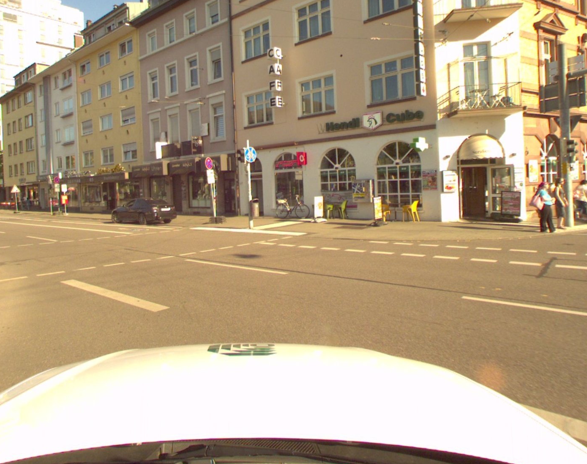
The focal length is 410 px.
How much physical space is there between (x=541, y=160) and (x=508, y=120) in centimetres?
263

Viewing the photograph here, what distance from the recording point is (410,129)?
58.6ft

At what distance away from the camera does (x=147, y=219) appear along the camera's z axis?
828 inches

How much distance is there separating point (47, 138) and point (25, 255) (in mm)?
36907

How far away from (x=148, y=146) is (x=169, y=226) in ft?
45.2

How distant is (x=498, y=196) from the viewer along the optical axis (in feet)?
58.5

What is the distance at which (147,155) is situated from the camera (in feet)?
96.4

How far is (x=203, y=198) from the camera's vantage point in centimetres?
2670

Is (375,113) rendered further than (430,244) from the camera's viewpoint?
Yes

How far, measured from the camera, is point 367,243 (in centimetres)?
1137

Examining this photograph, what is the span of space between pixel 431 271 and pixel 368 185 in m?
11.7

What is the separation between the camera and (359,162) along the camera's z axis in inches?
764

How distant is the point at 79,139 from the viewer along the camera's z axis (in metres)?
35.5

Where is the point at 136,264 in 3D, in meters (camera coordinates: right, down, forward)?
(-3.30, 0.68, 8.26)

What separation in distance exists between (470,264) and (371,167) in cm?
1148

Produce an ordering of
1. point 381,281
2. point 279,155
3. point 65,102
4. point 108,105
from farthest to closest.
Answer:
point 65,102 → point 108,105 → point 279,155 → point 381,281

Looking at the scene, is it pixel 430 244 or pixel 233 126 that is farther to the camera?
pixel 233 126

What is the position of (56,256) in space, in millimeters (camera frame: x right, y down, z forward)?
(-5787, 618, 9350)

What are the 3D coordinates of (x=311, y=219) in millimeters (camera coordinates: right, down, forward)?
(646, -587, 18485)

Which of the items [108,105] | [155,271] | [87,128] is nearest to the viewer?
[155,271]

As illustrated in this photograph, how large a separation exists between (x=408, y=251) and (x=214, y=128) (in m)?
18.3

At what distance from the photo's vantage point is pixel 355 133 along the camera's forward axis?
1922cm

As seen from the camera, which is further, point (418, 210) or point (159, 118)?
point (159, 118)
